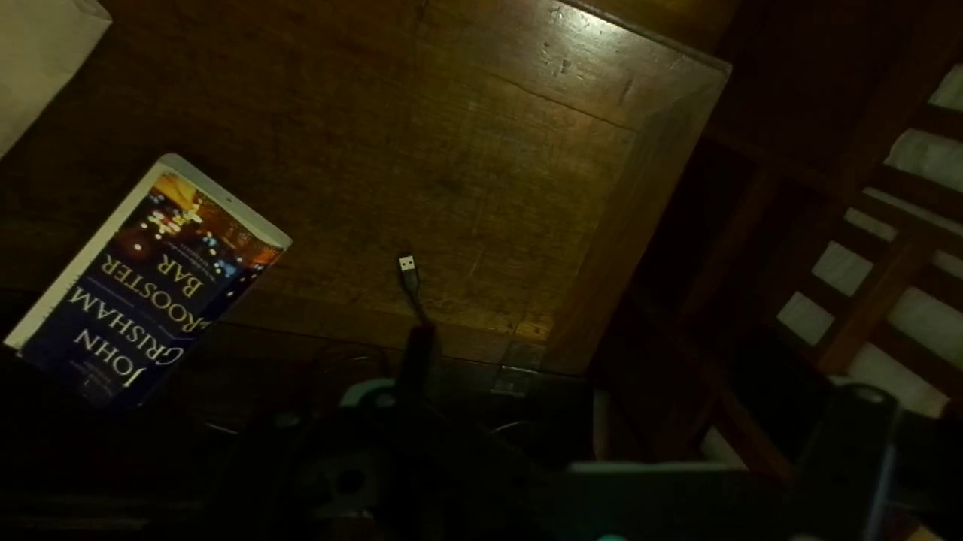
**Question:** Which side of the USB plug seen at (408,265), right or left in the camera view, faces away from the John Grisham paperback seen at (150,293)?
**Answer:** right

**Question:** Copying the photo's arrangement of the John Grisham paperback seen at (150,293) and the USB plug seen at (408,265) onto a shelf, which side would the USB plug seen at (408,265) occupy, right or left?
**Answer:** right

